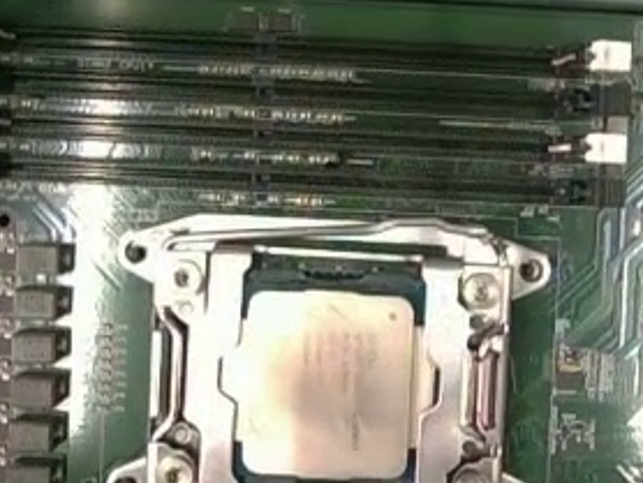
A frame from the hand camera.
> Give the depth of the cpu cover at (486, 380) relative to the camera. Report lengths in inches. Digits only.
8.4
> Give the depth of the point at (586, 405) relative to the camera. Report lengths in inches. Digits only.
8.7
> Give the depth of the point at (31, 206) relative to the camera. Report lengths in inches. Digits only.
8.7
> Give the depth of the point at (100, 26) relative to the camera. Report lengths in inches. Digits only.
8.6
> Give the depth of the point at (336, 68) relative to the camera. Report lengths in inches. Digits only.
8.5
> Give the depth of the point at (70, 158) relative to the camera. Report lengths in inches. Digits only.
8.6
